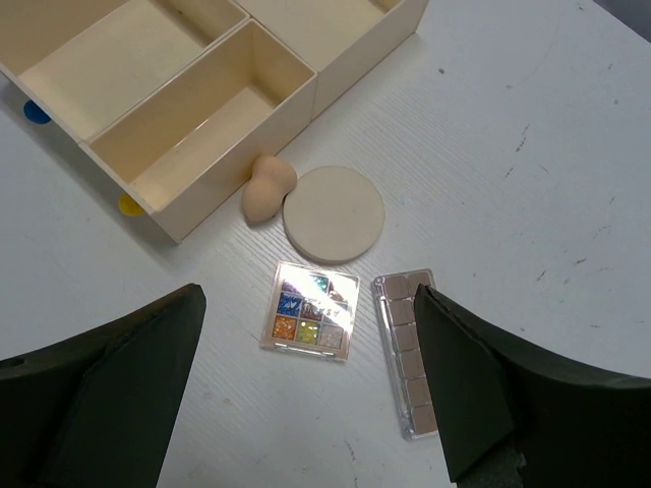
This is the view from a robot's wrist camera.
If the image were flipped top-to-bottom, would the beige sponge lie to the right or left of the long brown palette located at (407,352)? left
From the camera's view, would pushing the beige sponge on its left side make it slide toward the long brown palette located at (407,352)? yes
